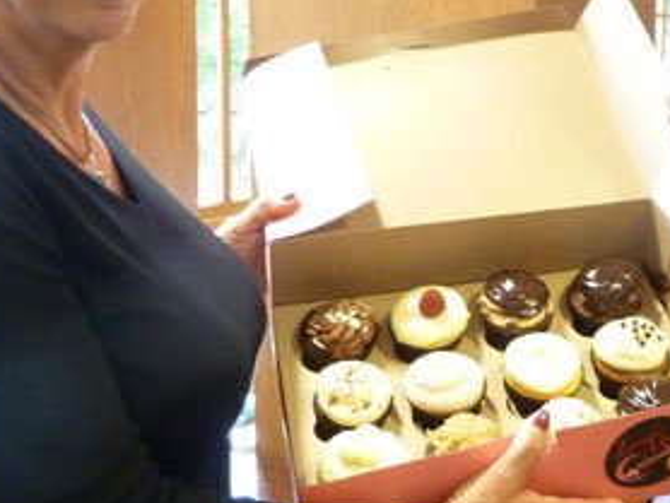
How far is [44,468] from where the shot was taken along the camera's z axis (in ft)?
2.90

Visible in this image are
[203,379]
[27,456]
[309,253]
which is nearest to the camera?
[27,456]

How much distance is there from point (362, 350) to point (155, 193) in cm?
40

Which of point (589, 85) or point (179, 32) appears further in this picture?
point (179, 32)

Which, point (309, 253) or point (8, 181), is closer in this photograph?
point (8, 181)

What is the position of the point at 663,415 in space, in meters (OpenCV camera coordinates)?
(0.30, 0.15, 0.99)

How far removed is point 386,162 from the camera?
4.68 ft

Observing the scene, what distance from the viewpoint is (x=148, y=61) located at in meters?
2.22

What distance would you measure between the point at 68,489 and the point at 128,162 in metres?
0.38

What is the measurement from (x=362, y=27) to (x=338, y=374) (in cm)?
77

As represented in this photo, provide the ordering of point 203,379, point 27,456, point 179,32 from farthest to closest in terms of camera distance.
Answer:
point 179,32
point 203,379
point 27,456

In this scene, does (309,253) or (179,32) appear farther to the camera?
(179,32)

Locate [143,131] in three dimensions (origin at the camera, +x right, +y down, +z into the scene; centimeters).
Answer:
(-37, -24, 224)

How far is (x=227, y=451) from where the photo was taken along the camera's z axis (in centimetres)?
116

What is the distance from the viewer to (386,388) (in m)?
1.38

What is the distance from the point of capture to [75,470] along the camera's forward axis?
895mm

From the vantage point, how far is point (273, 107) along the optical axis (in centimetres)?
145

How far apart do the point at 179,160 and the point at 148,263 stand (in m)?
1.36

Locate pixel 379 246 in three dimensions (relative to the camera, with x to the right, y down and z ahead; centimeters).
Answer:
(6, -1, 143)

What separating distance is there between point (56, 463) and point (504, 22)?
2.88ft

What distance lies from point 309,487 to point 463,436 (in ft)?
0.99

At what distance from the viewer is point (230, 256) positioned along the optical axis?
46.4 inches

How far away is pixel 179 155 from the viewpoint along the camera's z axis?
2.35 m
